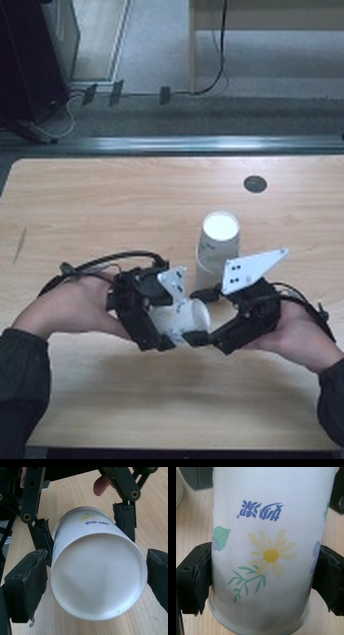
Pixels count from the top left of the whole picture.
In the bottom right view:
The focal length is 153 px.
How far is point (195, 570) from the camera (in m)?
0.063
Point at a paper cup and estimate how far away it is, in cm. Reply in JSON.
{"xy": [267, 537], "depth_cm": 5.4}
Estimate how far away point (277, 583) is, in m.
0.060
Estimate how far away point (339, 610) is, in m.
0.066
